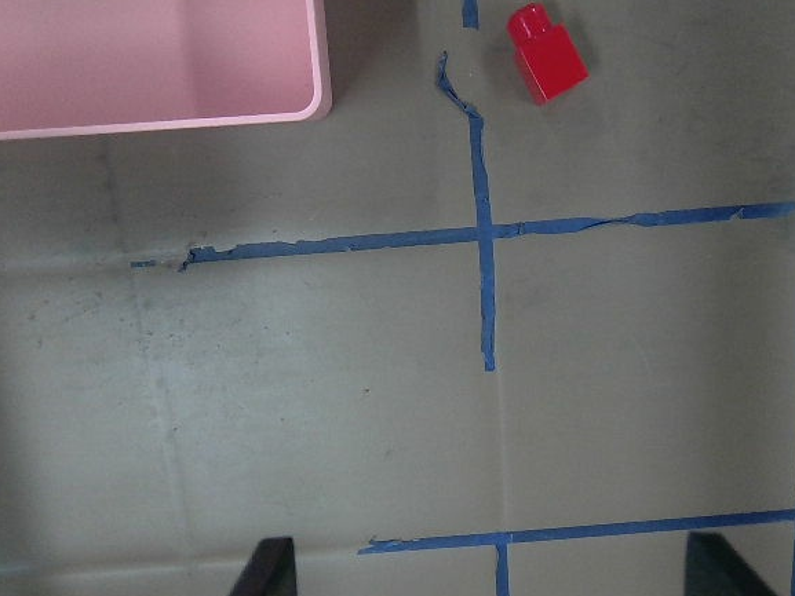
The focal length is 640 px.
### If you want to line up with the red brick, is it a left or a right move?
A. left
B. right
B

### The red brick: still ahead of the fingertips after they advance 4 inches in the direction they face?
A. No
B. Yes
B

